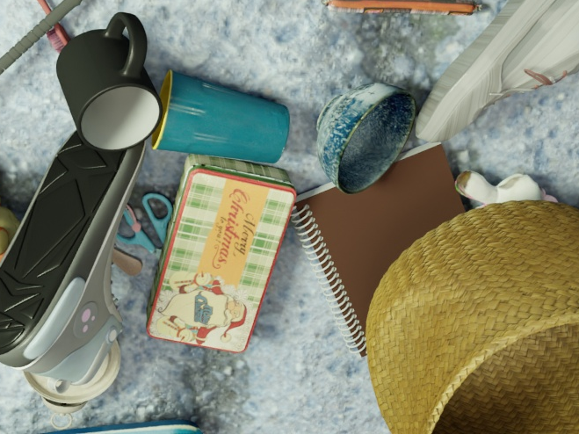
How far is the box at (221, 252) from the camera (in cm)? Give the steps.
Opposite edges: (245, 161), (197, 345)
Physical span ≈ 19.7 cm
Apparent span = √((245 − 197)² + (345 − 161)²) = 190 px
Focal length ≈ 810 px
Distance from the camera = focal length × physical span ÷ apparent span = 810 × 19.7 ÷ 190 = 84.0 cm
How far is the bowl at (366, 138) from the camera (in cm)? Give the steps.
Opposite edges: (365, 85), (364, 189)
Physical span ≈ 10.1 cm
Apparent span = √((365 − 364)² + (189 − 85)²) = 104 px
Distance from the camera = focal length × physical span ÷ apparent span = 810 × 10.1 ÷ 104 = 78.7 cm
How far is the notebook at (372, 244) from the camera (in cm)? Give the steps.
Opposite edges: (299, 195), (364, 355)
Physical span ≈ 18.5 cm
Apparent span = √((364 − 299)² + (355 − 195)²) = 173 px
Distance from the camera = focal length × physical span ÷ apparent span = 810 × 18.5 ÷ 173 = 86.6 cm
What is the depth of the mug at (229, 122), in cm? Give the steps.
Opposite edges: (162, 109), (288, 132)
Physical span ≈ 12.4 cm
Apparent span = √((288 − 162)² + (132 − 109)²) = 128 px
Distance from the camera = focal length × physical span ÷ apparent span = 810 × 12.4 ÷ 128 = 78.5 cm
